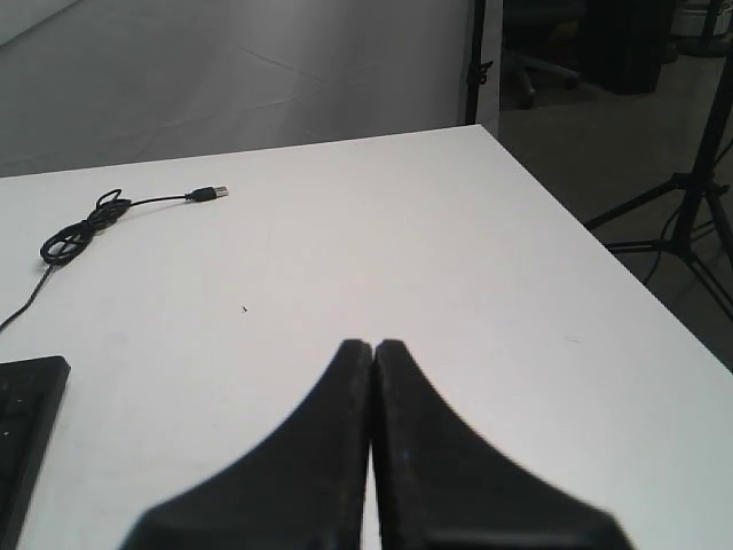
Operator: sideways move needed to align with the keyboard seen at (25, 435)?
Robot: left: 0.177 meters
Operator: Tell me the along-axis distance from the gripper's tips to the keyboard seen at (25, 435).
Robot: 0.147 meters
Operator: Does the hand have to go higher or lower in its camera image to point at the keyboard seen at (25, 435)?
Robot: down
